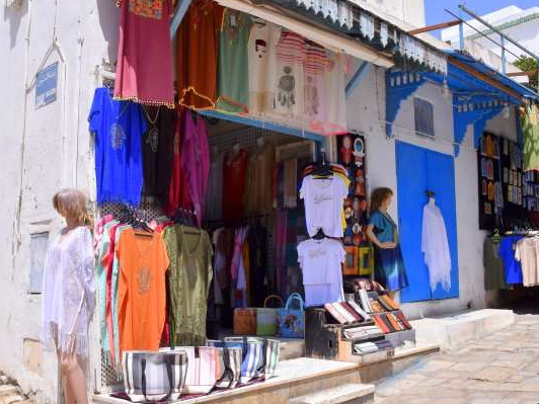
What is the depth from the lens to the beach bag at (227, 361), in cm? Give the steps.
Edges: (223, 341), (223, 389)
Real size parallel to the image plane ≈ 38.5 cm
Size in the image = 389 - 341 = 48 px
Focal length ≈ 610 px
Depth = focal length × real size / size in the image = 610 × 38.5 / 48 = 489.3 cm
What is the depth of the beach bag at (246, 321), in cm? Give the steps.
Edges: (244, 307), (244, 335)
Real size parallel to the image plane ≈ 32.1 cm
Size in the image = 335 - 307 = 28 px
Depth = focal length × real size / size in the image = 610 × 32.1 / 28 = 699.3 cm
